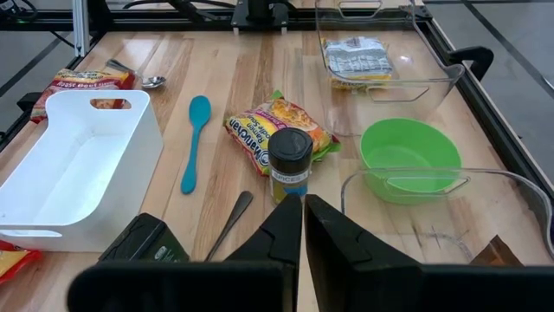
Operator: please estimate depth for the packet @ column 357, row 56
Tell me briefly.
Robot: 19.4 inches or so.
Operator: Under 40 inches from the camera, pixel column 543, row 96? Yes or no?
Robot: No.
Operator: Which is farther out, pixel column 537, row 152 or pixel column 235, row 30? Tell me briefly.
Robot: It would be pixel column 537, row 152.
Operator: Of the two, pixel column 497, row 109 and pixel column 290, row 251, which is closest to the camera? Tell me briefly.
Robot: Pretty sure it's pixel column 290, row 251.
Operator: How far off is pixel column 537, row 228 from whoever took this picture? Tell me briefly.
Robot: Around 12.7 inches.
